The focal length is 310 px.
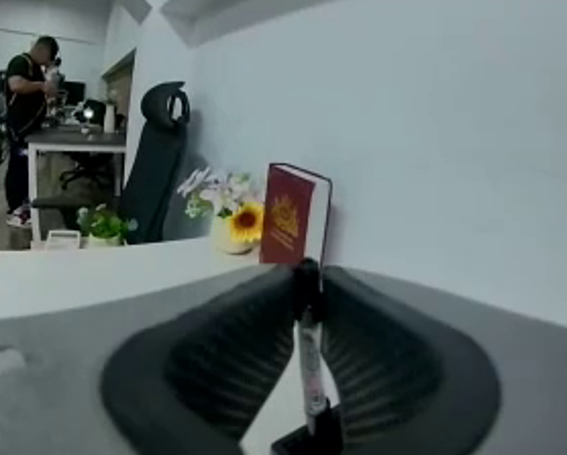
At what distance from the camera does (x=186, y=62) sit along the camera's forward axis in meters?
1.217

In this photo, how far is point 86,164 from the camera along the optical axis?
316.8 cm

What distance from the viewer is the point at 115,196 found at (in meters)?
3.158

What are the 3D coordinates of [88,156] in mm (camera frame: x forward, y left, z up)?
(3127, 2179, 655)

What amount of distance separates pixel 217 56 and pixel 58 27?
5.803 metres

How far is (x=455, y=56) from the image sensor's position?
1.116 ft

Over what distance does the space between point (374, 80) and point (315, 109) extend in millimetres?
160

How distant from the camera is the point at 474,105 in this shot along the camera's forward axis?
34.0 cm

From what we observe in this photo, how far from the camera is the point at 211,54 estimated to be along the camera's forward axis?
3.285 ft

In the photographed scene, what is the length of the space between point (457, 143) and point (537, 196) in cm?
12.6

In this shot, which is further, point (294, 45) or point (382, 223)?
point (294, 45)

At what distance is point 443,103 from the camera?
37.5 cm

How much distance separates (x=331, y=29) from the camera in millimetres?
516

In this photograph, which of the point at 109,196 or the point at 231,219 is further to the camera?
the point at 109,196

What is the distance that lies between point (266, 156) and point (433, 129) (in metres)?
0.453

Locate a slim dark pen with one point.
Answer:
[311, 368]

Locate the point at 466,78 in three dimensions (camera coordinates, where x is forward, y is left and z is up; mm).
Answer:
(339, -250, 187)

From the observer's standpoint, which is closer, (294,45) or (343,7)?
(343,7)
